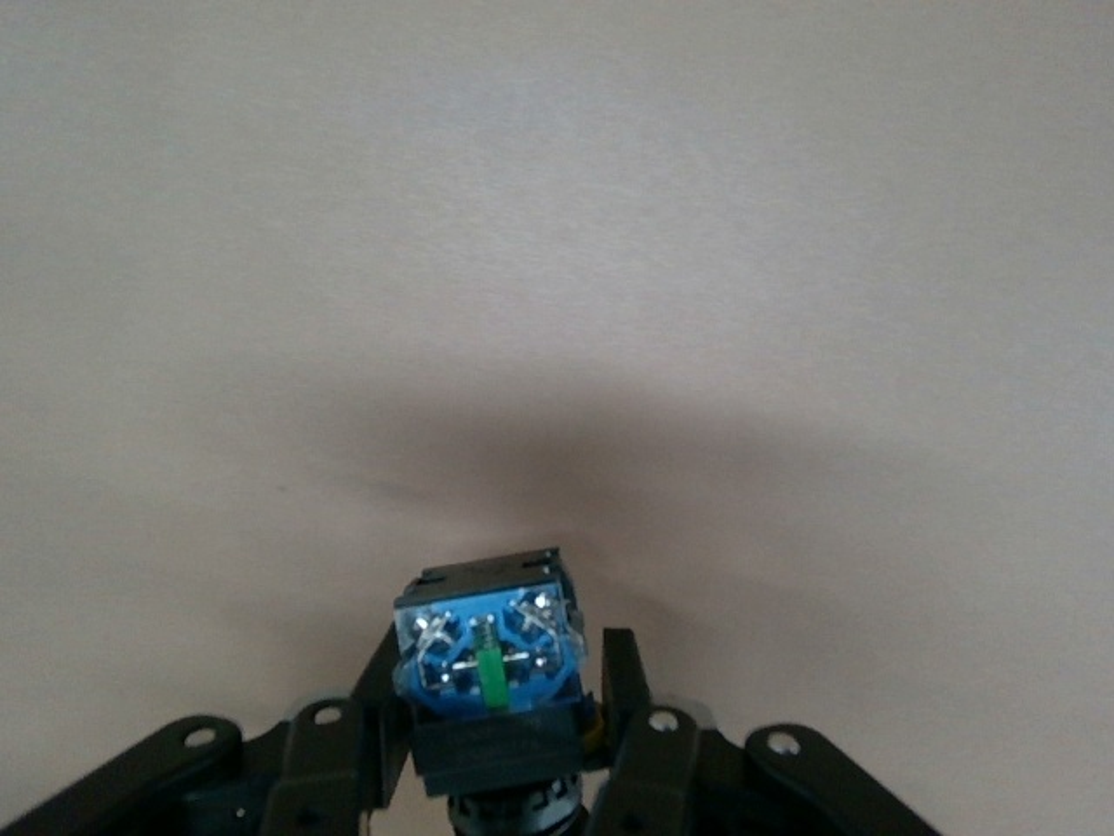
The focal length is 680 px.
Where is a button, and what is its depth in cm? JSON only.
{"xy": [489, 655], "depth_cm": 12.6}
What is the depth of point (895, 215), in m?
0.178
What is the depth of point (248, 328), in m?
0.188
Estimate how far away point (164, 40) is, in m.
0.178
